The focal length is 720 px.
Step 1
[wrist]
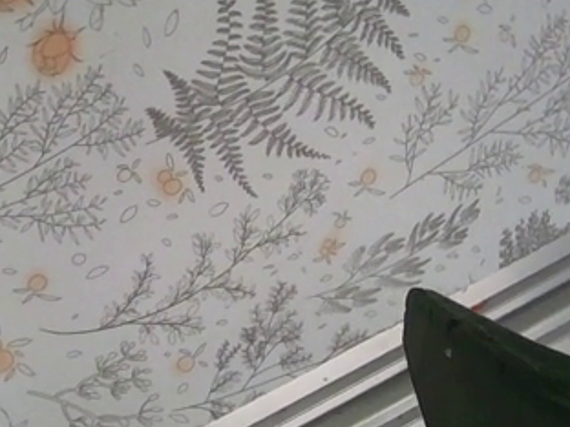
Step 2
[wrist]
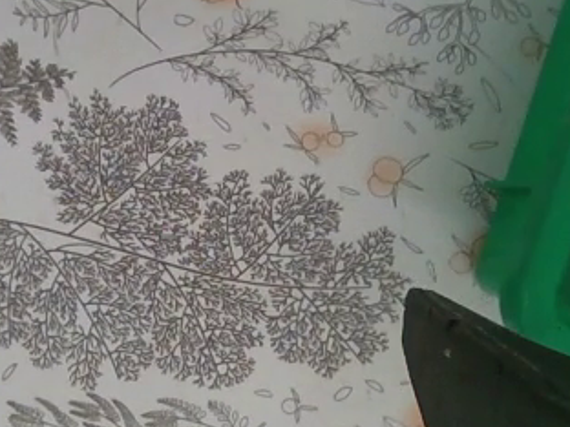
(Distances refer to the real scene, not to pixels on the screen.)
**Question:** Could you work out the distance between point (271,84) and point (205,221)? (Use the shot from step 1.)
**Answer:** about 7.4 cm

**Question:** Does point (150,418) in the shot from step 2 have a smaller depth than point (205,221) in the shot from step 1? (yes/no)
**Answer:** yes

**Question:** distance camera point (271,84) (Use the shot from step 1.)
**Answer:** about 35.2 cm

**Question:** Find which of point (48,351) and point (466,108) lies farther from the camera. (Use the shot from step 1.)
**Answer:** point (466,108)

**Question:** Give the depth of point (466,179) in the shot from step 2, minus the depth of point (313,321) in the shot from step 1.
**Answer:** -11.7 cm

